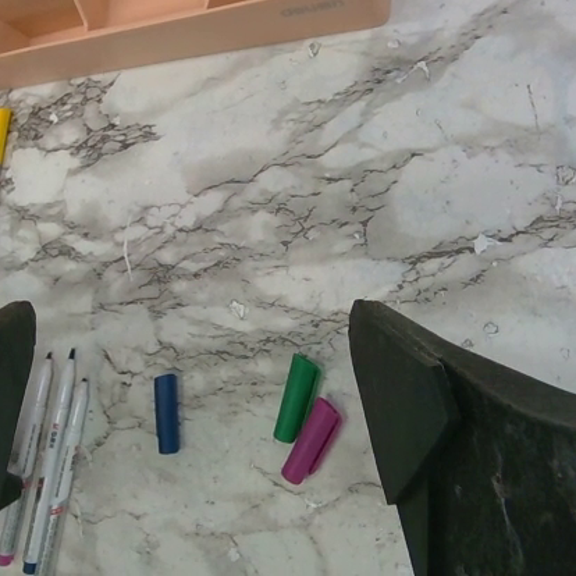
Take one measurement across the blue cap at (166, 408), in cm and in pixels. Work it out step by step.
Real size ≈ 4.1 cm
Edges: (165, 375), (168, 454)
Apparent size = √((168 − 165)² + (454 − 375)²) = 79 px
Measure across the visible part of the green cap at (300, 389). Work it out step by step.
Real size ≈ 4.1 cm
Edges: (286, 443), (308, 359)
Apparent size = √((308 − 286)² + (443 − 359)²) = 87 px
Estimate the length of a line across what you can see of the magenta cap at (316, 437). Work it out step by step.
Real size ≈ 4.2 cm
Edges: (294, 484), (332, 405)
Apparent size = √((332 − 294)² + (484 − 405)²) = 88 px
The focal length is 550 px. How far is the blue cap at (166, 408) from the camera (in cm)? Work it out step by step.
Distance from the camera = focal length × real size / apparent size = 550 × 4.1 / 79 = 28.5 cm
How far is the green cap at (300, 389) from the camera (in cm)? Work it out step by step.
Distance from the camera = focal length × real size / apparent size = 550 × 4.1 / 87 = 25.9 cm
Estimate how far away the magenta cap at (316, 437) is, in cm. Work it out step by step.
Distance from the camera = focal length × real size / apparent size = 550 × 4.2 / 88 = 26.2 cm
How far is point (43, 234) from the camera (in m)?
0.364
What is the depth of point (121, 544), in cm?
30.5
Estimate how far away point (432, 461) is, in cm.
9.5
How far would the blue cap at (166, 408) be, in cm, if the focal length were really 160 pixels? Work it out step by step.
Distance from the camera = focal length × real size / apparent size = 160 × 4.1 / 79 = 8.3 cm
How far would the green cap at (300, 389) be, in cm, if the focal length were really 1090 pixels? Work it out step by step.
Distance from the camera = focal length × real size / apparent size = 1090 × 4.1 / 87 = 51.4 cm
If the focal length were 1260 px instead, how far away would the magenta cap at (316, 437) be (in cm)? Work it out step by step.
Distance from the camera = focal length × real size / apparent size = 1260 × 4.2 / 88 = 60.1 cm
